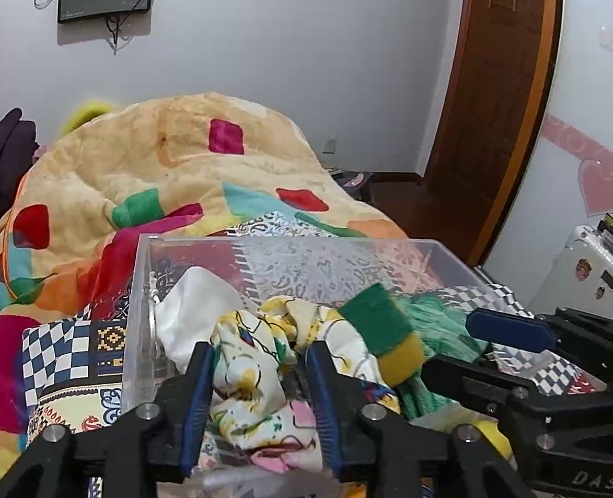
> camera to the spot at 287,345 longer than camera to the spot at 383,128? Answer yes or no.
no
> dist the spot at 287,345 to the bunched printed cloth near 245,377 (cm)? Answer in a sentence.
The segment joining the spot at 287,345 and the bunched printed cloth near 245,377 has a length of 2.8cm.
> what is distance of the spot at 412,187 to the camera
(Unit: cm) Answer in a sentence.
Seen from the camera, the spot at 412,187 lies at a depth of 228.2cm.
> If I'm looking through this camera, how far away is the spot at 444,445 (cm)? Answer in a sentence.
The spot at 444,445 is at a depth of 6.7cm.
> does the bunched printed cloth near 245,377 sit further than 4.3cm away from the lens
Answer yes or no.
yes
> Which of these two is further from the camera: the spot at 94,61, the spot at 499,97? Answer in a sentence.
When the spot at 94,61 and the spot at 499,97 are compared by camera distance, the farther is the spot at 499,97.
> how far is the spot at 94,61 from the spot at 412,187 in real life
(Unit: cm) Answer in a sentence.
The spot at 94,61 lies at a distance from the spot at 412,187 of about 213.9cm.
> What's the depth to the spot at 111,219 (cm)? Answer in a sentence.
The depth of the spot at 111,219 is 49.2cm.
